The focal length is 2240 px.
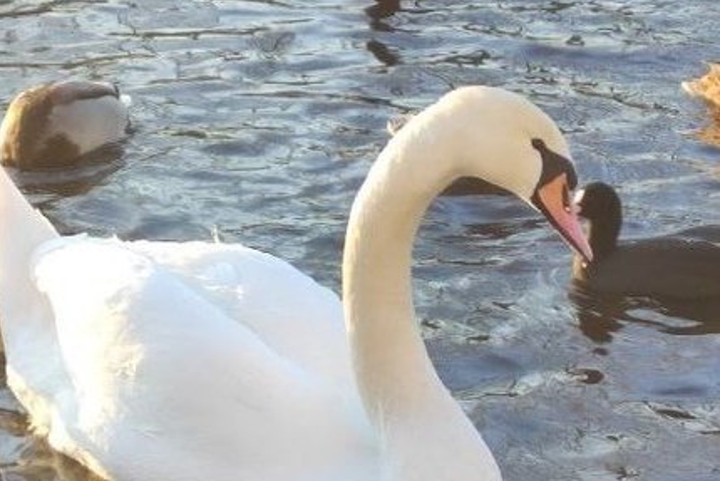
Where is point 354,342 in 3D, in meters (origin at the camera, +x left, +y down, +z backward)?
(0.02, 0.37, -8.14)

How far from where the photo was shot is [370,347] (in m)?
8.08

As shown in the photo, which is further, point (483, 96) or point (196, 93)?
point (196, 93)

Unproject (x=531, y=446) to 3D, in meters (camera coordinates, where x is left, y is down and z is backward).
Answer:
(-0.70, 0.84, -9.08)

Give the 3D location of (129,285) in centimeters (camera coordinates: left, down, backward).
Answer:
(90, 18, -874)

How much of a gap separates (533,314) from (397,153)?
9.58ft

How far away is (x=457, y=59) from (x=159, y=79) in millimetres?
1931

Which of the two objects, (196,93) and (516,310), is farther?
(196,93)

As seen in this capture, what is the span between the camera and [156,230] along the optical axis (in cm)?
1166

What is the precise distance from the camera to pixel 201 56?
572 inches

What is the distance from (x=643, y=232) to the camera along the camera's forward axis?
11765 mm

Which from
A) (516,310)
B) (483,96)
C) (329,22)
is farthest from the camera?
(329,22)

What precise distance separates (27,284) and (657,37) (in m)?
6.46

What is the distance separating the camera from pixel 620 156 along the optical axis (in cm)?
1287

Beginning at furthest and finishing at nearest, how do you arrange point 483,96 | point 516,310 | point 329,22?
1. point 329,22
2. point 516,310
3. point 483,96

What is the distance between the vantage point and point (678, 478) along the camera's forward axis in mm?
8657

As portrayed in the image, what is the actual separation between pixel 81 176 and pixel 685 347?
3846 mm

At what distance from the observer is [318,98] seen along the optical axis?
539 inches

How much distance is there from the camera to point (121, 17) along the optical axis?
50.5ft

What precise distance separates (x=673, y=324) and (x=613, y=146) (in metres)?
2.58

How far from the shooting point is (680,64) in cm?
1441

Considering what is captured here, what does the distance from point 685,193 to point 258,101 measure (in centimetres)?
278

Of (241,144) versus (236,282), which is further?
(241,144)
